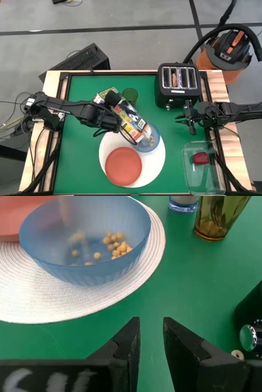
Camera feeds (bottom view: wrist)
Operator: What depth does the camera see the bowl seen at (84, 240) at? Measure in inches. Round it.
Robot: 12 in
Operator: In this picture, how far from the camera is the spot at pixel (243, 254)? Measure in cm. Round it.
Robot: 30 cm
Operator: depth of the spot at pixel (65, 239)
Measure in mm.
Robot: 300 mm
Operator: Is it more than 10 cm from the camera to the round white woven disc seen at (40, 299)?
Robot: yes
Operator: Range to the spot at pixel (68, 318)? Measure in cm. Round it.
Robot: 23 cm
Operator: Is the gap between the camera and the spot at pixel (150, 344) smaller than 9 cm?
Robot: no
